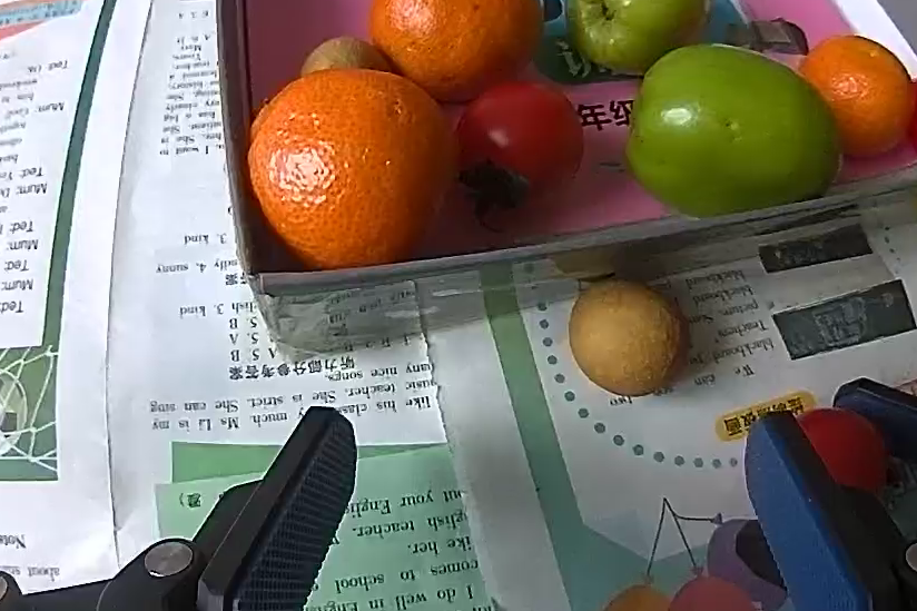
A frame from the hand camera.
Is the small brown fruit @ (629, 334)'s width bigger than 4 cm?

no

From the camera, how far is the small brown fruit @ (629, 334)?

14.2 cm

